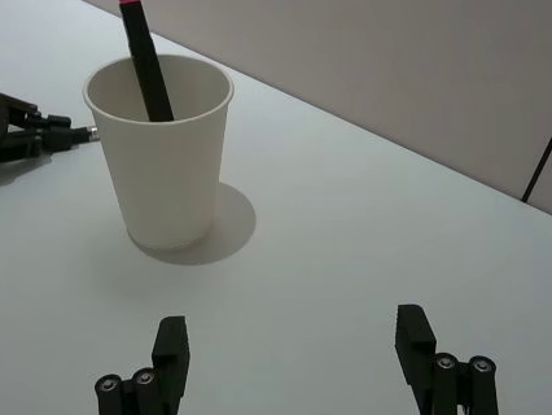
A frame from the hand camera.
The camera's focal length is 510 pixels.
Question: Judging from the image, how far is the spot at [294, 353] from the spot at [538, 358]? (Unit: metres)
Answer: The distance is about 0.16 metres.

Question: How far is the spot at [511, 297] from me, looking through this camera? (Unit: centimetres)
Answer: Maybe 37 centimetres.

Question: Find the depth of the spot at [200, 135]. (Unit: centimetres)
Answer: Estimated at 30 centimetres.

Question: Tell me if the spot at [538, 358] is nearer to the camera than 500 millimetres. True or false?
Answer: True.

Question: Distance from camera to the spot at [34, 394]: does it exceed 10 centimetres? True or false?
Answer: True.

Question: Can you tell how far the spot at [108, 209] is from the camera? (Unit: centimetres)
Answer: 40 centimetres or so.

